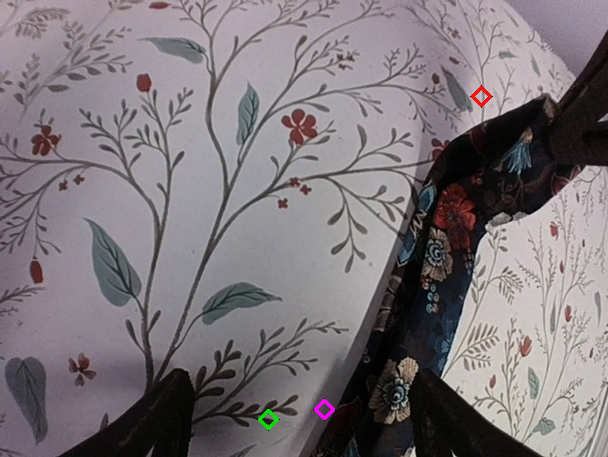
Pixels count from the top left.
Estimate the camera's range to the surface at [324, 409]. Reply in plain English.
It's roughly 0.107 metres from the lens.

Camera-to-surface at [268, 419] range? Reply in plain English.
Its depth is about 0.101 metres.

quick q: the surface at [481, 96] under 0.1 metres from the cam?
No

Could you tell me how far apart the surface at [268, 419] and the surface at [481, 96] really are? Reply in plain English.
0.208 metres or so.

